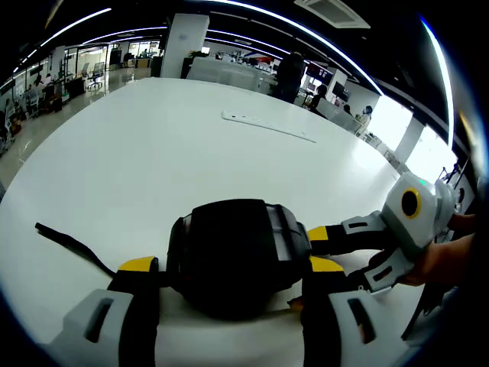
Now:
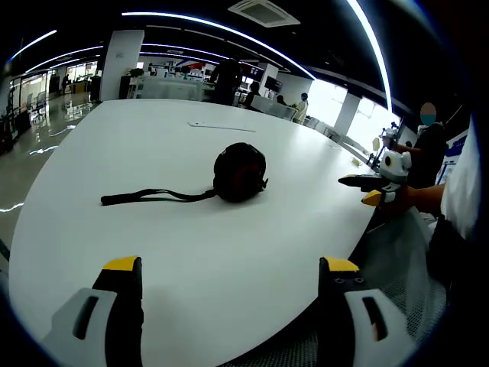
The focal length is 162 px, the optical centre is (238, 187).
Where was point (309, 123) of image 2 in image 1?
[371, 141]
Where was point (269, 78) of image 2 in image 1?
[337, 84]
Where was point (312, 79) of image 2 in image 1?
[380, 95]
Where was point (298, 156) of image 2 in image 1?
[365, 193]
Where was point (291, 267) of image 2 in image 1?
out of view
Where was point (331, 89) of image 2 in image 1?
[397, 109]
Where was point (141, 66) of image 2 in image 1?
[207, 51]
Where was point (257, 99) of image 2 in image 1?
[323, 104]
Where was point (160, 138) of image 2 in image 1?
[161, 131]
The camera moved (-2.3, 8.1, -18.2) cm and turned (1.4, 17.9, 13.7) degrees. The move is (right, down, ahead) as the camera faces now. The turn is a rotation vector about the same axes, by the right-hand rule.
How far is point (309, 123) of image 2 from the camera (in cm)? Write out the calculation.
Match in image 1: (371, 141)
Lens distortion: too large to triangulate
Depth by eye ≈ 511.9 cm
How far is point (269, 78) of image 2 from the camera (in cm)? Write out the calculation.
Match in image 1: (337, 84)
Lens distortion: too large to triangulate
Depth by eye ≈ 352.6 cm
